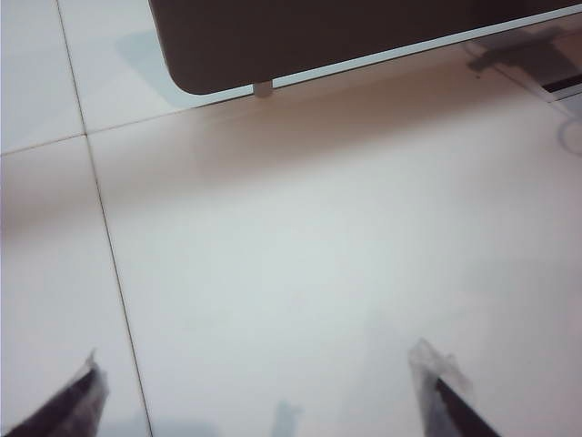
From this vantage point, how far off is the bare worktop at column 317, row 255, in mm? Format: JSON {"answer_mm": 355}
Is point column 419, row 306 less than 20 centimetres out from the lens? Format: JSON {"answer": false}
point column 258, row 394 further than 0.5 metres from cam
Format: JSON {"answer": false}
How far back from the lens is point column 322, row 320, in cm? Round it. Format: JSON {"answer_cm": 32}
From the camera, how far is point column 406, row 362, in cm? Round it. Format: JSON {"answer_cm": 30}
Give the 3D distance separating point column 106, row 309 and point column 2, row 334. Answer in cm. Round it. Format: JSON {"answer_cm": 8}
